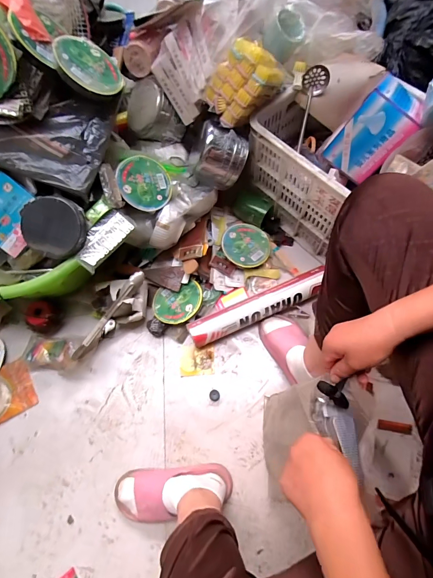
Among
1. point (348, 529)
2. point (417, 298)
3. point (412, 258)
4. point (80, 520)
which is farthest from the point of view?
point (80, 520)

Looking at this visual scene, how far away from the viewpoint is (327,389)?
41.2cm

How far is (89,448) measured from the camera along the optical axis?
73.8 cm

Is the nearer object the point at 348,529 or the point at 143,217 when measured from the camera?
the point at 348,529

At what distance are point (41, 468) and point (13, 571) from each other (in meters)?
0.189

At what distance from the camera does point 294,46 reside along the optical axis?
0.768 meters

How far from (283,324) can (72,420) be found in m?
0.577

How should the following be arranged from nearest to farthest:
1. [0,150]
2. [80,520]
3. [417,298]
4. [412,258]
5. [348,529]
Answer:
[348,529]
[417,298]
[412,258]
[0,150]
[80,520]

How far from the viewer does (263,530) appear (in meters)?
0.660

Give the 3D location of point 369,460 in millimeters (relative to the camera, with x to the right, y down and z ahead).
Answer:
(187, 209, 383)

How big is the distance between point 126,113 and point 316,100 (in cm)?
49.2

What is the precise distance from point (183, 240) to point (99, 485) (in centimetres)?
62.7

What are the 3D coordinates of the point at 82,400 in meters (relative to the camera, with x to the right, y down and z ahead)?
(-0.337, 0.279, 0.777)

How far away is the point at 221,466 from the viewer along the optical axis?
0.697 metres

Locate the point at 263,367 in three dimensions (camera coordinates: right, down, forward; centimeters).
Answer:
(11.8, 19.7, 78.3)

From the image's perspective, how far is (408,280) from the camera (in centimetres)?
40.6

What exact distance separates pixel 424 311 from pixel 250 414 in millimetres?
503

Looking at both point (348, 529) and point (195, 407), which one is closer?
point (348, 529)

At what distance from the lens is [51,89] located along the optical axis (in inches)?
24.45

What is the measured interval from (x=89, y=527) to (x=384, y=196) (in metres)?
0.859

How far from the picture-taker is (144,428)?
2.435 feet

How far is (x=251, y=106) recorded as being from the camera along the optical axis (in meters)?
0.703
